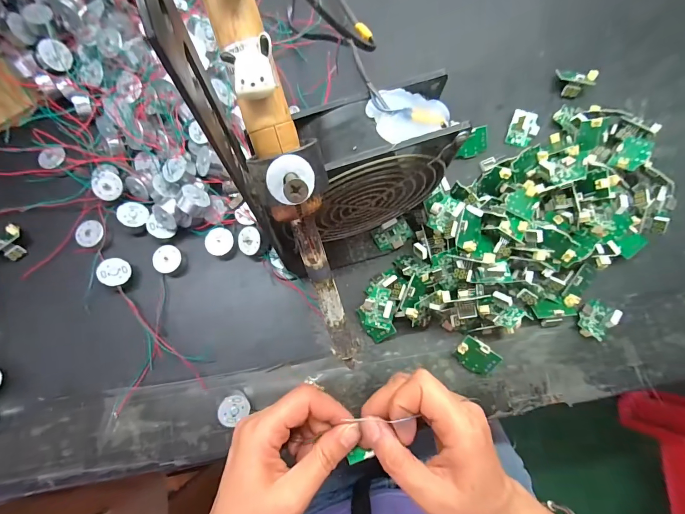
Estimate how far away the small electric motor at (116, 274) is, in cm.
29.2
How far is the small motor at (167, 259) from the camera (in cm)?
29.7
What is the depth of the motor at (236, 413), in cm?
26.8
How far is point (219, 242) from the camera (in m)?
0.292
